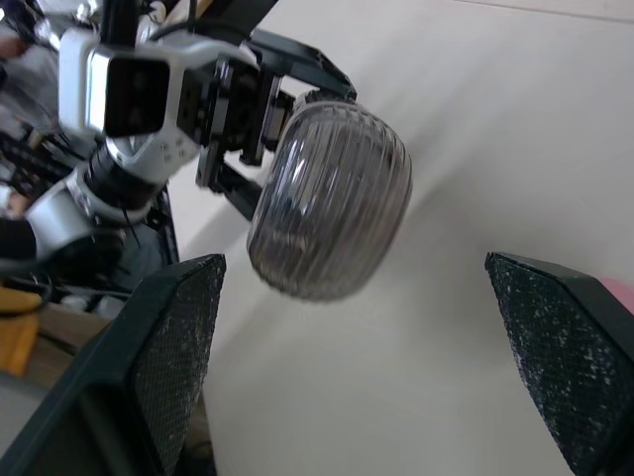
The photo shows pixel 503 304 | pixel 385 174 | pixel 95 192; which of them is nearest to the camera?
pixel 503 304

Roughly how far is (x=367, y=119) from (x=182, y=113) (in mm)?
113

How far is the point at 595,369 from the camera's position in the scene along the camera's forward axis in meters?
0.064

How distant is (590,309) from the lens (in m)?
0.064

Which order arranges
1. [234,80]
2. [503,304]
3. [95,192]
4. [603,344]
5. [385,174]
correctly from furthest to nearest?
[95,192]
[234,80]
[385,174]
[503,304]
[603,344]

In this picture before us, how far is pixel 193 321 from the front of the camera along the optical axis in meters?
0.078

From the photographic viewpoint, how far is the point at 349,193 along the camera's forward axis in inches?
5.36

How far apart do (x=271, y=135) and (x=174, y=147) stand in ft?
0.323

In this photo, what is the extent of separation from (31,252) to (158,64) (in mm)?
263

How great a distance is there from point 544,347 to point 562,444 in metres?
0.018

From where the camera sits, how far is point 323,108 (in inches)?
5.59

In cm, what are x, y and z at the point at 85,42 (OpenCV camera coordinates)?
(-10.6, -9.0, 17.5)

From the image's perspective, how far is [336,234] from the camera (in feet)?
0.457

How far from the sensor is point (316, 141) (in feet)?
0.443

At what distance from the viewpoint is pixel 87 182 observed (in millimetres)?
336

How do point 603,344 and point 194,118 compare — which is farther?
point 194,118

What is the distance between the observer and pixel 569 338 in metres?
0.069

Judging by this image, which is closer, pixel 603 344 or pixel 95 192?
pixel 603 344

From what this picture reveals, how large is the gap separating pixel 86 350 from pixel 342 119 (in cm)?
10.8

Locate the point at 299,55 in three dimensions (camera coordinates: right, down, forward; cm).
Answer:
(-1.1, -10.2, 21.5)

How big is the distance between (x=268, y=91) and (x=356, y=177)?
11.8 centimetres

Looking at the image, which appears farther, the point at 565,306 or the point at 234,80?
the point at 234,80

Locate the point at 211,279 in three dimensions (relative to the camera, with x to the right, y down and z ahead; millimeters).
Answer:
(-26, 10, 93)
